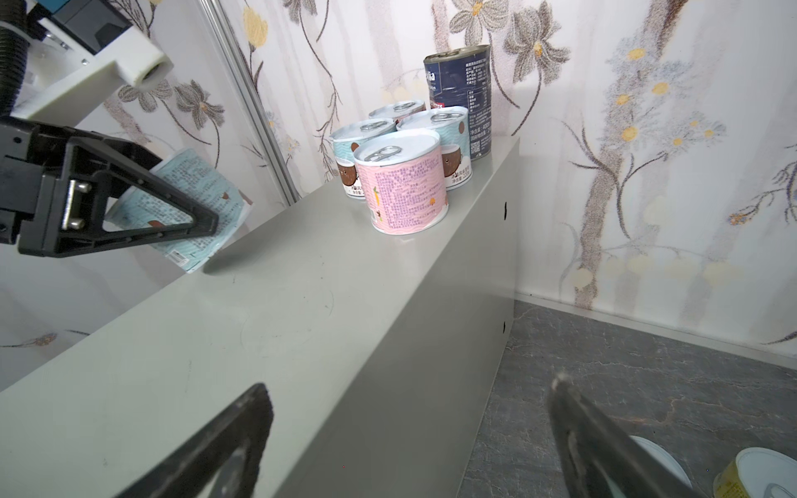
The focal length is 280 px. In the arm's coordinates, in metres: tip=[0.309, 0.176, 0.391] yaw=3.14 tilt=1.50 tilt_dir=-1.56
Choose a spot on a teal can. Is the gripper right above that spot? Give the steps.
Teal can: pixel (208, 189)
Where the gripper would land: (422, 453)
Gap right in the picture: about -0.154 m
Gap up in the picture: about 0.160 m
Picture right, in the arm's axes = (cos(yaw), sin(yaw)) = (cos(3.14), sin(3.14)) = (-1.000, 0.002)
Picture up, in the arm's axes = (-sin(yaw), cos(yaw)) = (-0.002, -1.000)
Move = gap right * picture right + gap up * picture up = -0.154 * (-1.000, 0.002) + 0.160 * (-0.002, -1.000) = (0.154, -0.160) m
New position = tip + move = (0.309, 0.176) + (0.154, -0.160) = (0.463, 0.016) m
Length of the move = sqrt(0.154^2 + (-0.160)^2) = 0.222 m
Lined up (within 0.02 m)? 0.222 >= 0.02, so no
